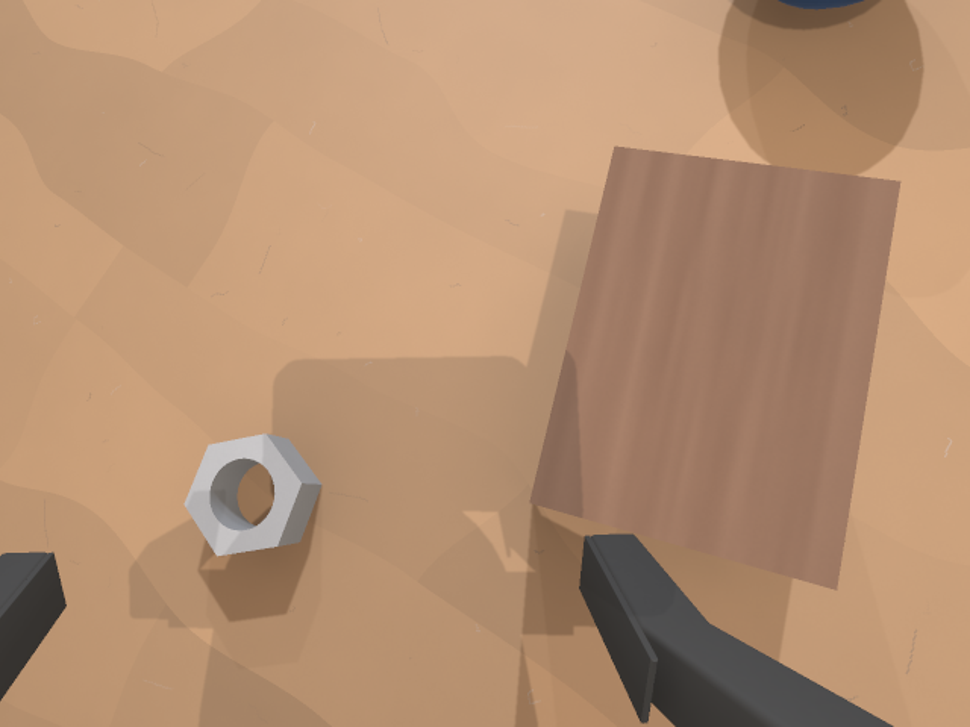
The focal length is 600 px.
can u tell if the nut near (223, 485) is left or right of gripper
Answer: Left
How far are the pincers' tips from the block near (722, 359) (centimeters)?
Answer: 10.3 cm
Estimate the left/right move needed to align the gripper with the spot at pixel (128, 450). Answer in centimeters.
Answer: Left 9.5 cm
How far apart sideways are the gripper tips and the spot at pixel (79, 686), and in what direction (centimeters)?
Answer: Left 10.7 cm
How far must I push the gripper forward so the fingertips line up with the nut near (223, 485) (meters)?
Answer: 0.119 m
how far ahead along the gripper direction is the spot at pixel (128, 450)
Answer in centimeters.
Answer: 14.7 cm
